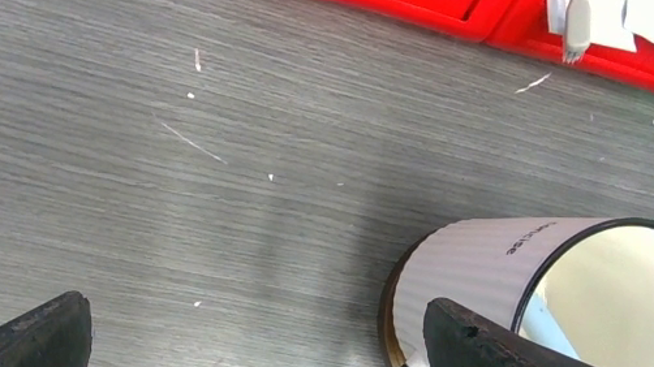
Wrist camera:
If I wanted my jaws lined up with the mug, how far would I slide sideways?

right: 0.139 meters

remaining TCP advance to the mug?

0.048 meters

